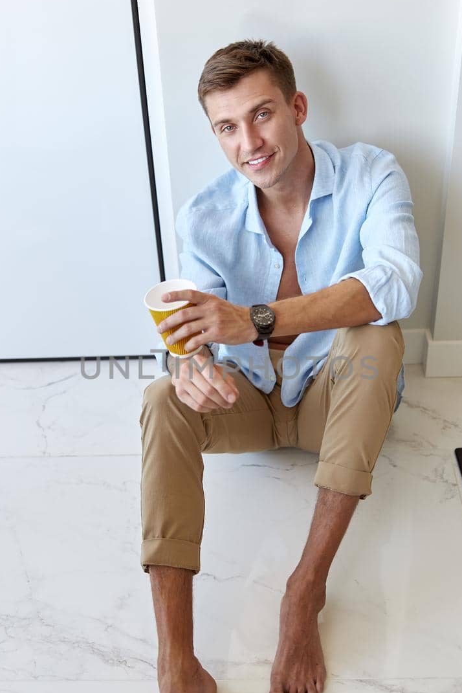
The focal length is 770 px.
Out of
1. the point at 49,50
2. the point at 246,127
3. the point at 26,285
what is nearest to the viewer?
the point at 246,127

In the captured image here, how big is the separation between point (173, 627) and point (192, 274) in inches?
29.0

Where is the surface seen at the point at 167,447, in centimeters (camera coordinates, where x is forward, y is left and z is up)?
(142, 12, -19)

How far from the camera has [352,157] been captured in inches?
65.2

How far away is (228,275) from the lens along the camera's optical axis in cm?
170

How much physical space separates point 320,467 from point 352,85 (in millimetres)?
891

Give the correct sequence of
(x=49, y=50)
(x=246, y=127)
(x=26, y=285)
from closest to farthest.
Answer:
(x=246, y=127), (x=49, y=50), (x=26, y=285)

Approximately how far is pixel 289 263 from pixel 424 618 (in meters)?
0.78

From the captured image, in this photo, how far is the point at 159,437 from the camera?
4.70ft

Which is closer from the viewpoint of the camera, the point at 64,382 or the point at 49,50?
the point at 49,50

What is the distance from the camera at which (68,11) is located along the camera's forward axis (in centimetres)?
177

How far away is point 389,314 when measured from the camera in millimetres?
1455

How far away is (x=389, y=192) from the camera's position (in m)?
1.58

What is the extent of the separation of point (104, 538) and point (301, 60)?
1142 mm

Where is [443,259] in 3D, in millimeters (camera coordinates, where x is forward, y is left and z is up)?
(1931, -531, 216)

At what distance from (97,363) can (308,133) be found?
928 millimetres

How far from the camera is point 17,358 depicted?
2.31 meters

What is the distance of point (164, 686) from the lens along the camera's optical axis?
127 centimetres

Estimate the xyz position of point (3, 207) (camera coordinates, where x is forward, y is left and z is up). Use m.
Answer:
(2.04, 0.60, 0.37)

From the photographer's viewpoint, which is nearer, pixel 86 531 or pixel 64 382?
pixel 86 531

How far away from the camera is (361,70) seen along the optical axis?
1746 mm

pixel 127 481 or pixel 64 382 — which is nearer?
pixel 127 481

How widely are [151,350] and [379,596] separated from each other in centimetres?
94
